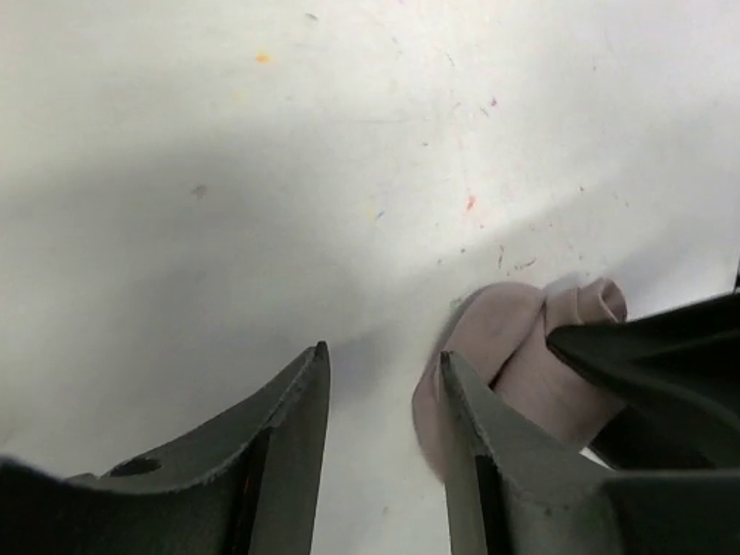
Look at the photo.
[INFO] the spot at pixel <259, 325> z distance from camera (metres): 0.171
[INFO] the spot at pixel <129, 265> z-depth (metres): 0.150
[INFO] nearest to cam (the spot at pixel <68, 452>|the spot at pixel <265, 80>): spot at pixel <68, 452>
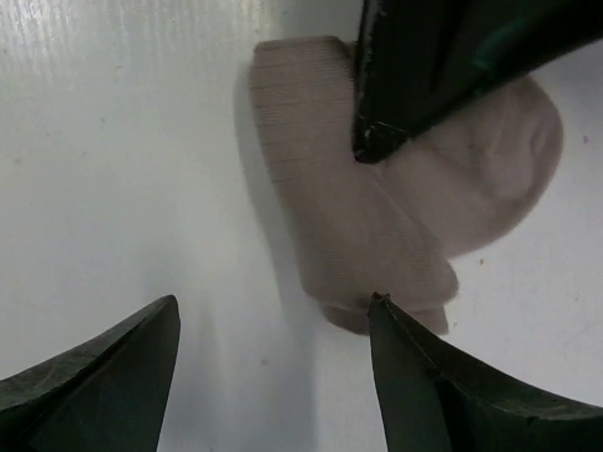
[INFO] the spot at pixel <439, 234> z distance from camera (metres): 0.190
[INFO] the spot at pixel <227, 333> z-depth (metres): 0.191
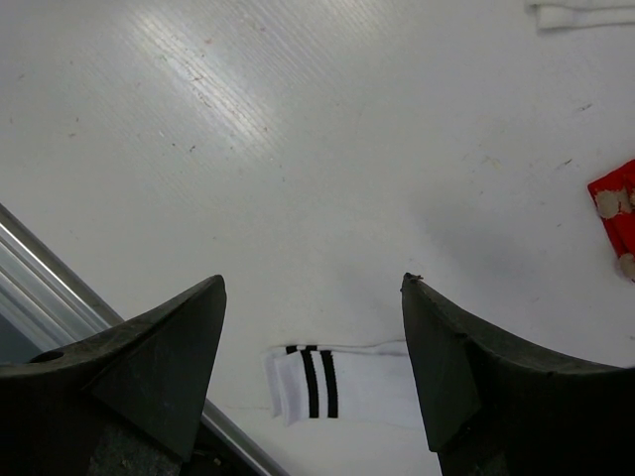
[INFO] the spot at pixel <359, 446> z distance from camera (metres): 0.369
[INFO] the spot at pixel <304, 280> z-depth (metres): 0.325
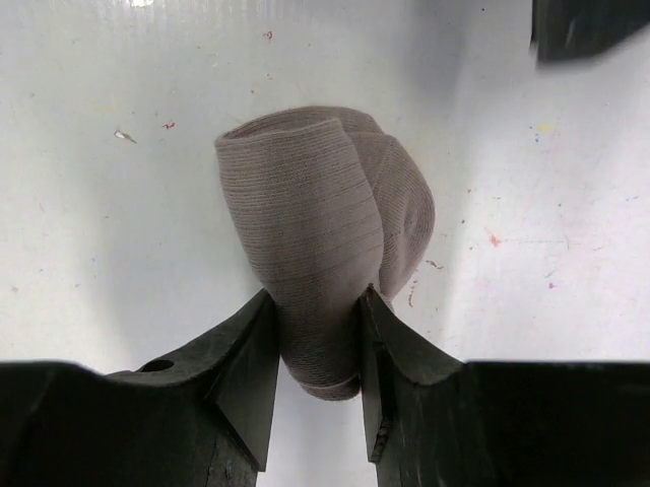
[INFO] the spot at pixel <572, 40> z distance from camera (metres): 0.081
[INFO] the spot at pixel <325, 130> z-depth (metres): 0.110
